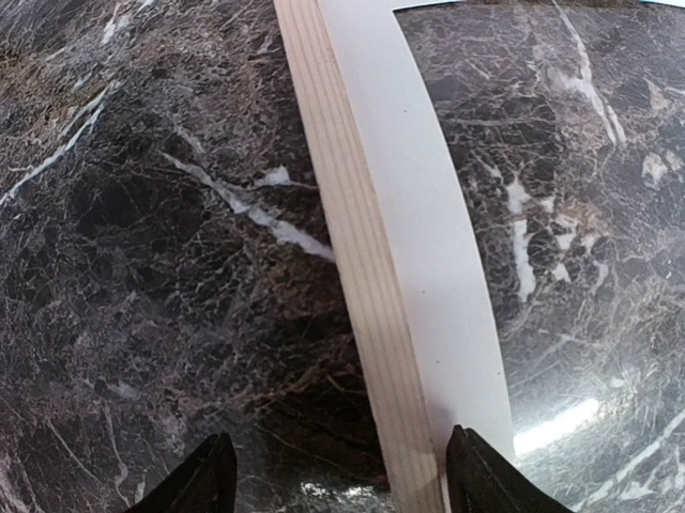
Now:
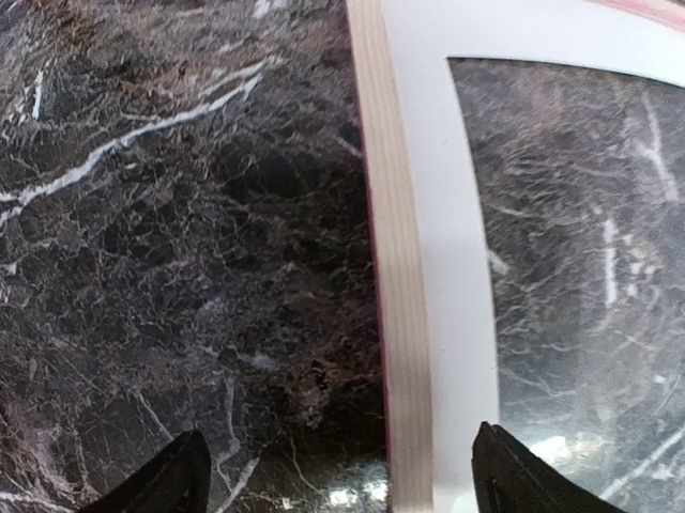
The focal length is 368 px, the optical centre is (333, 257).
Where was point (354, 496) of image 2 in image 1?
out of view
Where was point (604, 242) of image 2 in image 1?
[509, 213]
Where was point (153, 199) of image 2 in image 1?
[33, 245]
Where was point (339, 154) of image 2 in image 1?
[165, 170]
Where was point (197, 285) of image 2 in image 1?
[70, 322]
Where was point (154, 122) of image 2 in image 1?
[29, 171]
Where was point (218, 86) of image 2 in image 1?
[72, 124]
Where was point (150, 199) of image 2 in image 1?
[31, 245]
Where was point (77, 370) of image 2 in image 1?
[9, 405]
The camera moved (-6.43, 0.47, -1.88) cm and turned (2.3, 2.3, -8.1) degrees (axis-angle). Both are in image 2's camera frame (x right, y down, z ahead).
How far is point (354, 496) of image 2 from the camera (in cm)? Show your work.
Match in image 1: out of view, so can't triangulate
Depth ≈ 12.4 cm
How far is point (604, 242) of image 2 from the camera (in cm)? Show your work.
Match in image 1: (509, 213)
Lens distortion: too large to triangulate
Depth ≈ 12.9 cm
